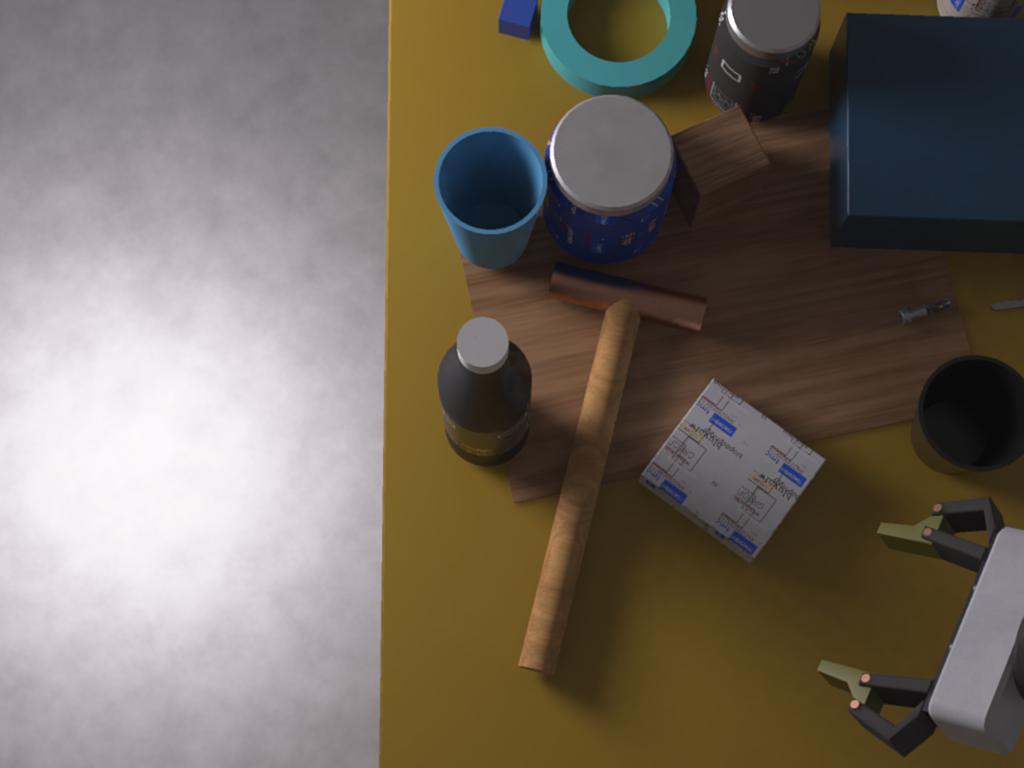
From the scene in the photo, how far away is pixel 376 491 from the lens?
213.9 centimetres

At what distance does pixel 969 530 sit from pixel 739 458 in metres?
0.281

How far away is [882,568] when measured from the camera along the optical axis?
1.239 m

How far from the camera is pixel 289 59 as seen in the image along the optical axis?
226.7cm

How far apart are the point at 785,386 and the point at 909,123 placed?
20.2cm

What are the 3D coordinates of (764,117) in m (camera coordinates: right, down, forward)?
(0.184, -0.194, 1.299)

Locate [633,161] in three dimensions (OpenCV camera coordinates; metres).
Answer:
(0.081, -0.148, 1.183)

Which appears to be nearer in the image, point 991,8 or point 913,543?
point 913,543

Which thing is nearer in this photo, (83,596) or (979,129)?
(979,129)

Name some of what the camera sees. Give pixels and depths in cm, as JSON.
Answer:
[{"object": "hammer", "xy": [593, 434], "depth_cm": 123.2}, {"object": "jar", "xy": [761, 54], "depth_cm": 119.8}]

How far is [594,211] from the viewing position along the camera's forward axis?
1184 mm

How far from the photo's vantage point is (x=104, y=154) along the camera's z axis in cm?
223.7

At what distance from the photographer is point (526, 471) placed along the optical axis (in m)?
1.252

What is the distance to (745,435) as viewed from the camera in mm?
1229

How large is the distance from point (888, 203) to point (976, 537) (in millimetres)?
241

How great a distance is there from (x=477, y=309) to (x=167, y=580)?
37.87 inches

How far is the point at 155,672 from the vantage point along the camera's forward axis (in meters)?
2.089

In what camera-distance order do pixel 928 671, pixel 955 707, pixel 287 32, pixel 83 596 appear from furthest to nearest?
1. pixel 287 32
2. pixel 83 596
3. pixel 928 671
4. pixel 955 707
